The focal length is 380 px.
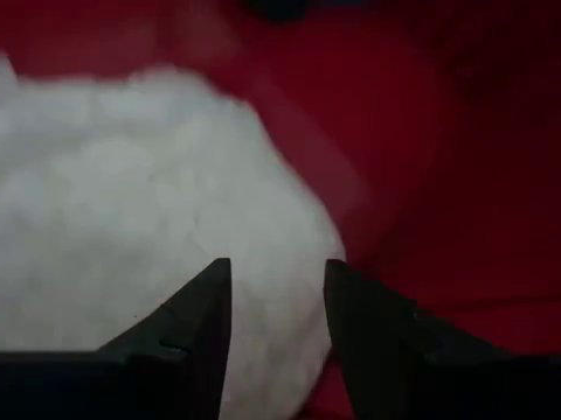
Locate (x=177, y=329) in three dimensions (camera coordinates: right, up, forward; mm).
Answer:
(-18, -21, 65)

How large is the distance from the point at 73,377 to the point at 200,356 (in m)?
0.032

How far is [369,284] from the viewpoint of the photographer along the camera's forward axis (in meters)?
0.090

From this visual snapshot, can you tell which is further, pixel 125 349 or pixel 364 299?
pixel 364 299

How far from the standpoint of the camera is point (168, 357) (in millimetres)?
54

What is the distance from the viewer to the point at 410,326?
0.227ft

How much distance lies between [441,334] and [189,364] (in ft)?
0.140

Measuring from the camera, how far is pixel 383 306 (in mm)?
78

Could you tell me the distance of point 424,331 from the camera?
0.067m

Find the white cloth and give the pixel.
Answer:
[74, 198]

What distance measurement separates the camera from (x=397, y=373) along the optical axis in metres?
0.068

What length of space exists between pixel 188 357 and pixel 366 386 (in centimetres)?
4.3

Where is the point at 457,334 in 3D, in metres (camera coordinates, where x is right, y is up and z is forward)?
(0.030, -0.022, 0.067)

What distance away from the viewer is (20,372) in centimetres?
3.2

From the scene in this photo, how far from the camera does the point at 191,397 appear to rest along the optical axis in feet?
0.189

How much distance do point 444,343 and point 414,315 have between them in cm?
1.1
